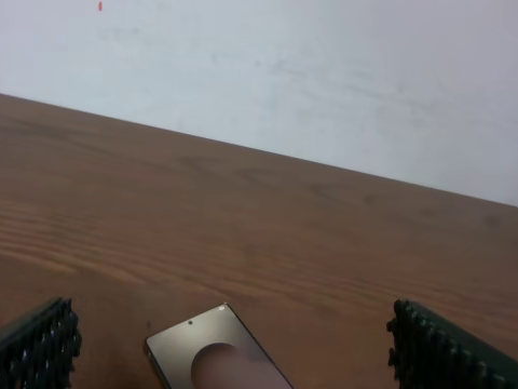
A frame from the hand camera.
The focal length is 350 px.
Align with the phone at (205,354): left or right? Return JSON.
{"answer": "left"}

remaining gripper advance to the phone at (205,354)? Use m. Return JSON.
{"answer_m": 0.109}

